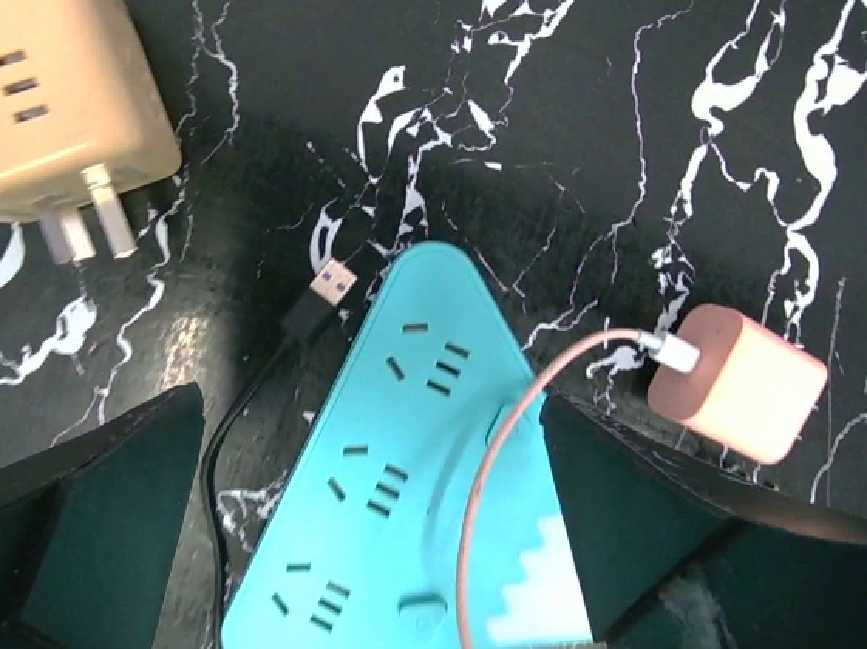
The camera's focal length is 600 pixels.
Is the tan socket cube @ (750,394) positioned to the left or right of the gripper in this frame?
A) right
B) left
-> A)
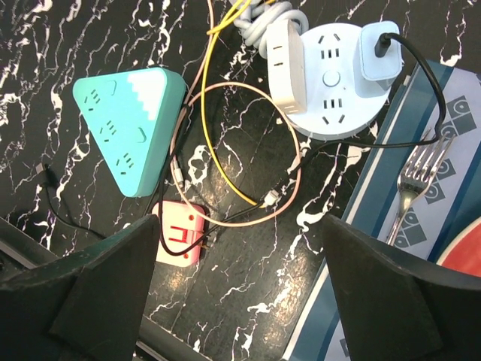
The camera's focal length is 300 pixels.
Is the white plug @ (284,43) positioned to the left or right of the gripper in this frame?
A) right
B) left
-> A)
